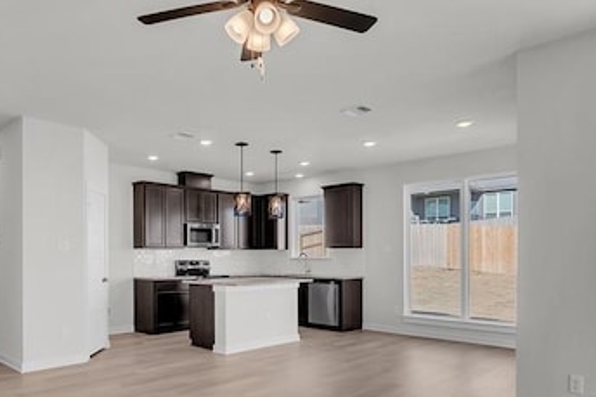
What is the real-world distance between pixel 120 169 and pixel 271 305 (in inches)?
133

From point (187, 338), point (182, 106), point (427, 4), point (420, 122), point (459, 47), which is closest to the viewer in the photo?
point (427, 4)

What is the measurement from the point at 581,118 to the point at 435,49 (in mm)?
1071

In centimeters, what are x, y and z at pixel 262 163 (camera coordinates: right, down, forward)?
(-63, -53, 788)

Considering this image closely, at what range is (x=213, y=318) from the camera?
19.8 feet

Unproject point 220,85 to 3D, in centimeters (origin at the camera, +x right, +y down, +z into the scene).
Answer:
(-70, -96, 424)

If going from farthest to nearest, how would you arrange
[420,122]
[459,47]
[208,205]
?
1. [208,205]
2. [420,122]
3. [459,47]

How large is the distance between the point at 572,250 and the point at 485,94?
6.05ft

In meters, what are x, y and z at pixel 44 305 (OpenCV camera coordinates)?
(-2.80, 1.18, 4.79)

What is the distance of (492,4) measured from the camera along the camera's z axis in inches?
125

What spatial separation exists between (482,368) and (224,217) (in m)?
4.92

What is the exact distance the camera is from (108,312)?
21.5 feet

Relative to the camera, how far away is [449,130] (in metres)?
6.15

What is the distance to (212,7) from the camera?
2.33 m

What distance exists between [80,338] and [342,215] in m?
4.83

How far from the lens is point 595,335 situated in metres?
3.37

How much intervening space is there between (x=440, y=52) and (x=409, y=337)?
16.1ft

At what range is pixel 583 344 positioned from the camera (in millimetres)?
3405

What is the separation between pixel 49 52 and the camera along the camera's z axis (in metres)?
3.38

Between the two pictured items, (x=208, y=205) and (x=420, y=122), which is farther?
(x=208, y=205)

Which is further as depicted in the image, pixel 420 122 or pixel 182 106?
pixel 420 122

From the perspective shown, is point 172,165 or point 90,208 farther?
point 172,165

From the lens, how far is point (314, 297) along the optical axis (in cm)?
819
